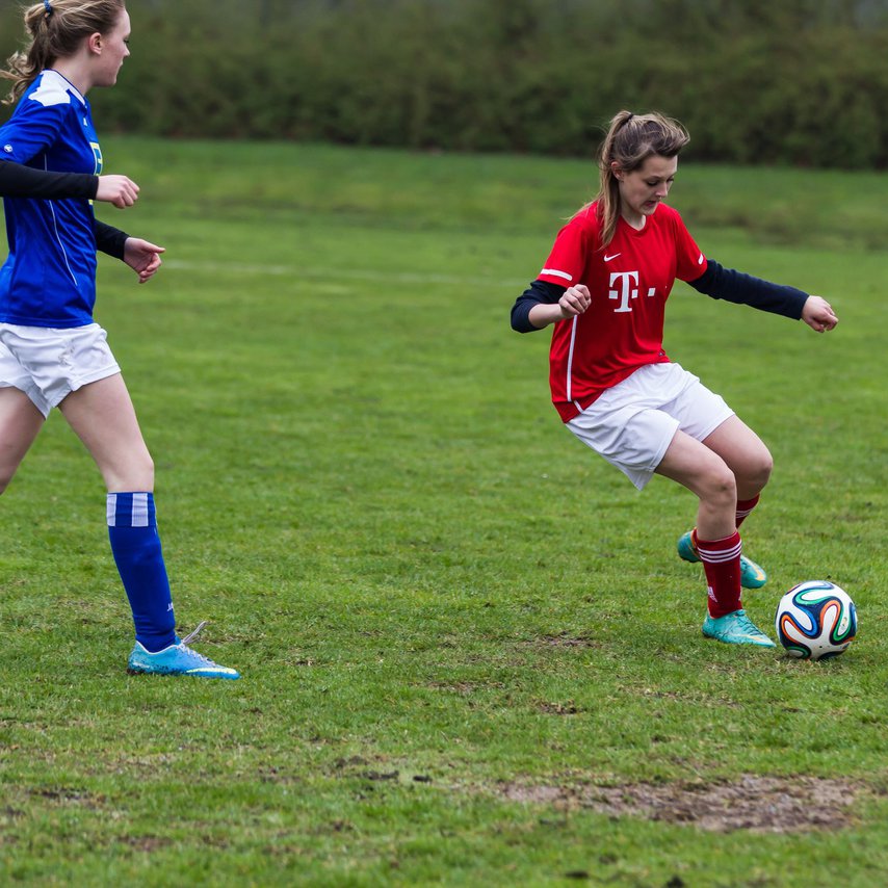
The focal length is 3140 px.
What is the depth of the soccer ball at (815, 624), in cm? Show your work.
Opposite edges: (775, 620), (857, 620)
Physical span ≈ 30.0 cm
Span in pixels = 857 - 775 = 82 px
Distance = focal length · physical span / span in pixels = 3140 · 30.0 / 82 = 1148.8 cm
